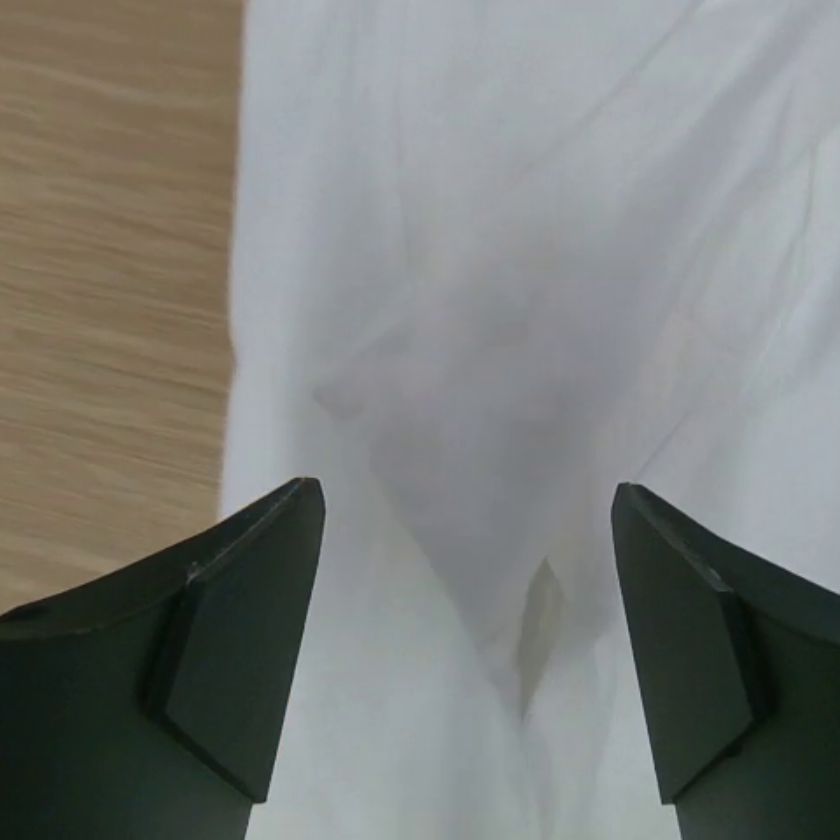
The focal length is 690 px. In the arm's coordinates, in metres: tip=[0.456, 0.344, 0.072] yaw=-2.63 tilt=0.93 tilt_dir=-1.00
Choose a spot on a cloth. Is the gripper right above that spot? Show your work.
Cloth: pixel (692, 249)
Going straight down, the gripper lands at: (477, 491)
Gap right in the image ≈ 0.060 m
Gap up in the image ≈ 0.067 m
Image right, in the arm's axes = (cos(yaw), sin(yaw)) = (cos(-2.63), sin(-2.63)) = (-0.872, -0.490)
Image up, in the arm's axes = (-sin(yaw), cos(yaw)) = (0.490, -0.872)
Move = gap right · image right + gap up · image up = 0.060 · (-0.872, -0.490) + 0.067 · (0.490, -0.872) = (-0.019, -0.088) m
Goal = tip + move = (0.456, 0.344) + (-0.019, -0.088) = (0.437, 0.256) m
Length of the move = √((-0.019)² + (-0.088)²) = 0.090 m
Lined up (within 0.02 m)? 0.090 ≥ 0.02, so no
